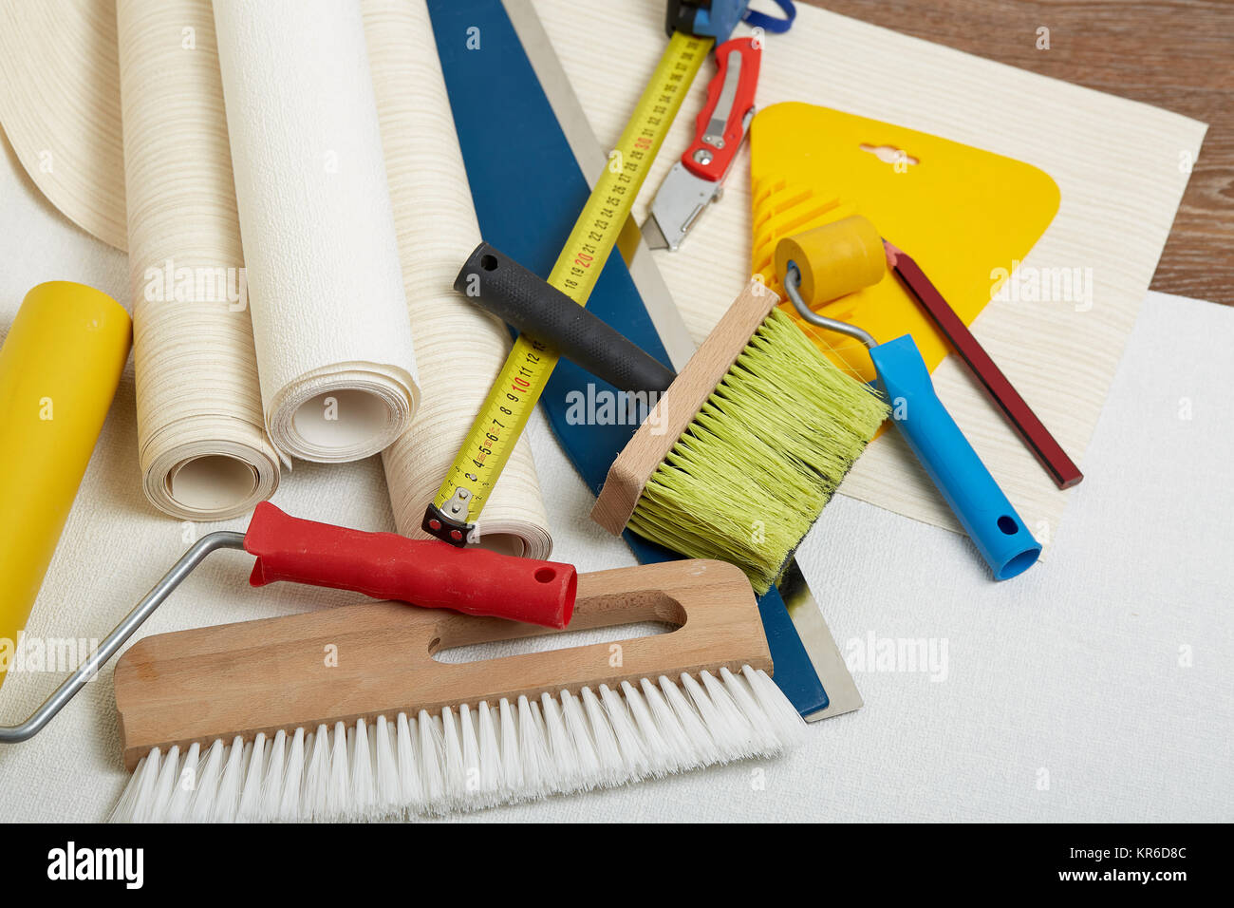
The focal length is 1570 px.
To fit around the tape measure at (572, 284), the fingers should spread 27 mm.
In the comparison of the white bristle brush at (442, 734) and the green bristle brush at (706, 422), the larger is the white bristle brush.
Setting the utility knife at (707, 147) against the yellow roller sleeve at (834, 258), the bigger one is the utility knife.
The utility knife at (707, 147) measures 33 mm across.
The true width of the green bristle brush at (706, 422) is 172 mm.
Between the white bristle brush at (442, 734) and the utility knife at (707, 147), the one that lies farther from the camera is the utility knife.
